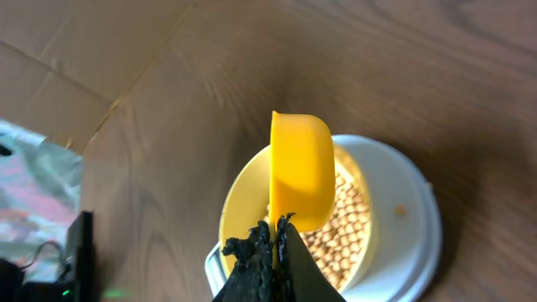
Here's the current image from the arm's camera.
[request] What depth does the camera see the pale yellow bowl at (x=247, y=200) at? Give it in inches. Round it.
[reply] The depth is 9 in.
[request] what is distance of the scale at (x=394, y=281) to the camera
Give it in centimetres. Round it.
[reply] Approximately 17 cm.
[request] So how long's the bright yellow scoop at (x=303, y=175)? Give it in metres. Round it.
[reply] I make the bright yellow scoop at (x=303, y=175) about 0.06 m.
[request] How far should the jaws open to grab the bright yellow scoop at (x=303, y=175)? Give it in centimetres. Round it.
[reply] About 3 cm.
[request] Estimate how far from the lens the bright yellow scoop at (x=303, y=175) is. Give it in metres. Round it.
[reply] Around 0.13 m.
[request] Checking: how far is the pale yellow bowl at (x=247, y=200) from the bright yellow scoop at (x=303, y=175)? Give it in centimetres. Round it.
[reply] 11 cm
